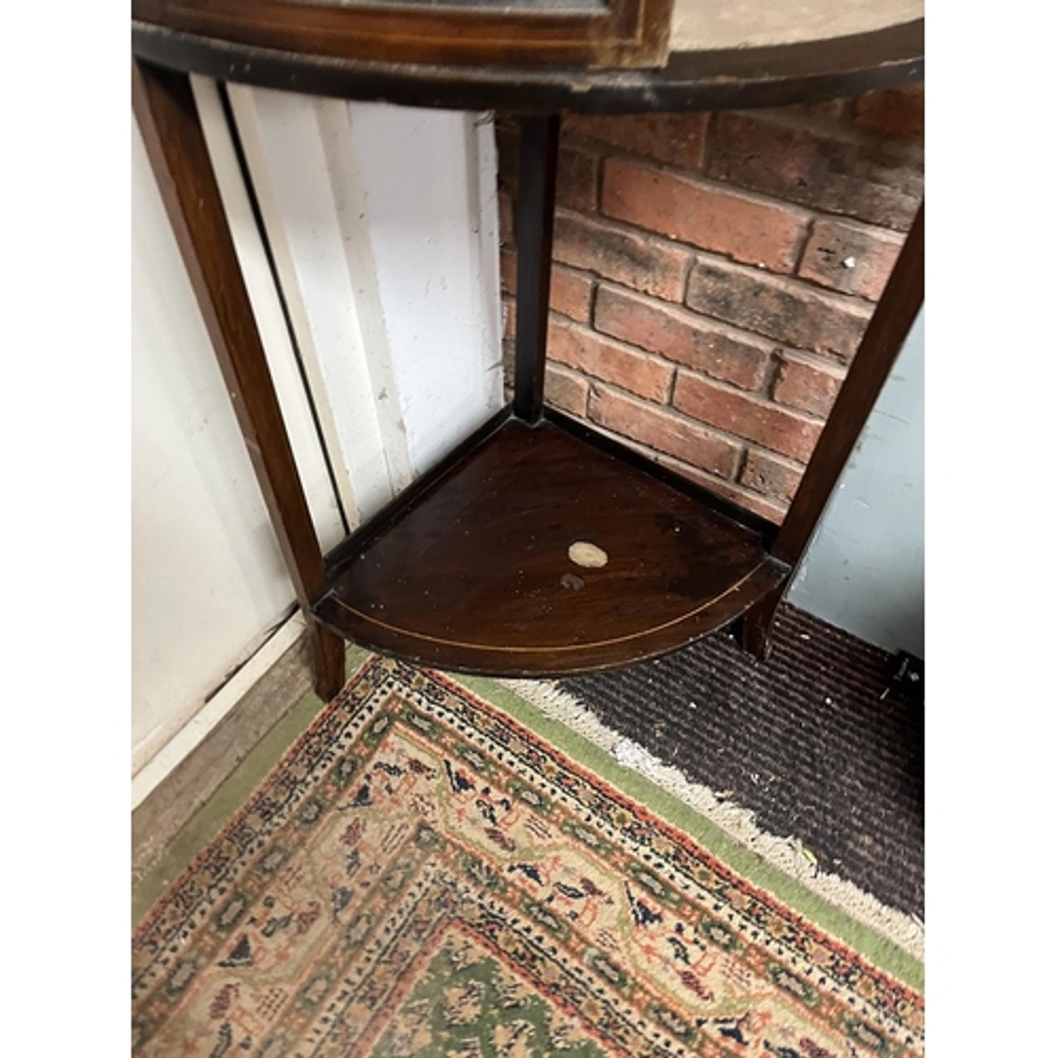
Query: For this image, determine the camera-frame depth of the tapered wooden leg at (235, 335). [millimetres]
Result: 1070
